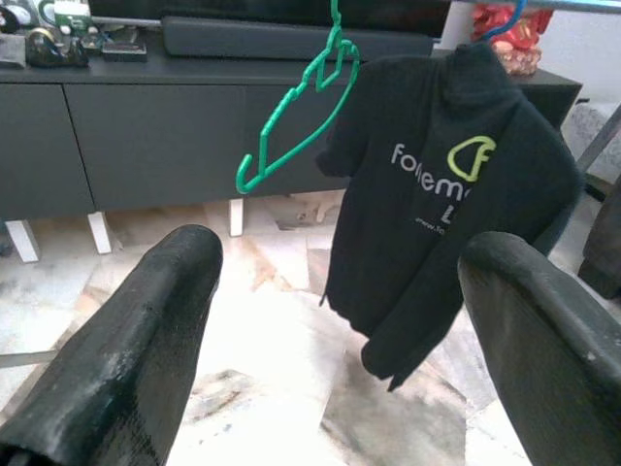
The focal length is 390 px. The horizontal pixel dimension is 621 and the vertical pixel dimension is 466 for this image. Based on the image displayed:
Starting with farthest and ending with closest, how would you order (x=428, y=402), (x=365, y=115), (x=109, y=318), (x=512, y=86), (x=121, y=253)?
1. (x=121, y=253)
2. (x=428, y=402)
3. (x=365, y=115)
4. (x=512, y=86)
5. (x=109, y=318)

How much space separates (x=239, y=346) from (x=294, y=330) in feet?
0.479

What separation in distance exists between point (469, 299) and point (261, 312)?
98.9cm

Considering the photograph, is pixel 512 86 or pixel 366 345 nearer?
pixel 512 86

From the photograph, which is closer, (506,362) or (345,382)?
(506,362)

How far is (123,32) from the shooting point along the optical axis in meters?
0.974

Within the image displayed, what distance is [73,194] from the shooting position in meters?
0.909

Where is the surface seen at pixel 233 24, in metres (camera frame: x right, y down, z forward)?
(-0.196, -0.507, 0.941)

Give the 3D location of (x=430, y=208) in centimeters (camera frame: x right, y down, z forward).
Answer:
(17.2, -3.8, 58.1)

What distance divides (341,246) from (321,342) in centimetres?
34.1

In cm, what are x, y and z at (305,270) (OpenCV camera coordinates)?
(-2.7, 11.0, 119.3)

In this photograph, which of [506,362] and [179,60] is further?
[179,60]

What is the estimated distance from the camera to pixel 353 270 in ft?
2.481

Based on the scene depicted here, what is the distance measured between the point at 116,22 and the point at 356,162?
0.745 meters

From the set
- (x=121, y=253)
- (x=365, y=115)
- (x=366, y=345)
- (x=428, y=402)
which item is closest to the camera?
(x=365, y=115)

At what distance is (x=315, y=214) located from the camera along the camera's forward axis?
4.598ft

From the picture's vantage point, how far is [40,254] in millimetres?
1110

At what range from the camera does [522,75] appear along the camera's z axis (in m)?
1.282

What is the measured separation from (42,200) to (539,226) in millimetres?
998

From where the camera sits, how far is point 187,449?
2.507 ft

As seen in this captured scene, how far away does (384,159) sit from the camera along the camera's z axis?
1.978 ft

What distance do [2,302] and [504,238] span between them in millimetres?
1233

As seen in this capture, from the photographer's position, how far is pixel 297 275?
46.12 inches
